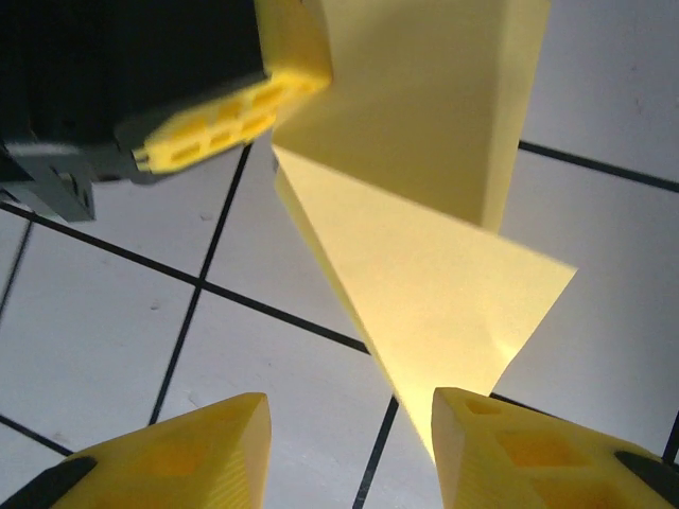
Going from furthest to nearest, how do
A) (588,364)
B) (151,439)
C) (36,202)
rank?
(588,364) → (36,202) → (151,439)

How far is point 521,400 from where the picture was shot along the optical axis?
16.4 cm

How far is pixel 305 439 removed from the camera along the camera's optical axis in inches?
7.06

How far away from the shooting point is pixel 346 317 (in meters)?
0.179

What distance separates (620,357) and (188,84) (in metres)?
0.174

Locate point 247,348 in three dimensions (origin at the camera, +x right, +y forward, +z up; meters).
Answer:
(-0.041, 0.187, -0.040)

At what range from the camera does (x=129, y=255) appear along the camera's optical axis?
200 millimetres

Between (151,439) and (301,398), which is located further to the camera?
(301,398)

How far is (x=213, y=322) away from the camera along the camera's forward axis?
190mm

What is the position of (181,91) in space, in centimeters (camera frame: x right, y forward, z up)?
(-3.5, 9.3, 3.7)

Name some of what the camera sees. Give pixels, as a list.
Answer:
- paper (435,285)

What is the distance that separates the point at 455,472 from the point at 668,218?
144 mm

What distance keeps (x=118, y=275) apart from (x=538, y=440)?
0.193 meters

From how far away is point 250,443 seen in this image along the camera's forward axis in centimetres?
7.8

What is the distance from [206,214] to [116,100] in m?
0.105

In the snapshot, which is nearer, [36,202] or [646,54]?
[36,202]

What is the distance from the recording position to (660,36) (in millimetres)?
162

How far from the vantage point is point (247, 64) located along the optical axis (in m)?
0.098
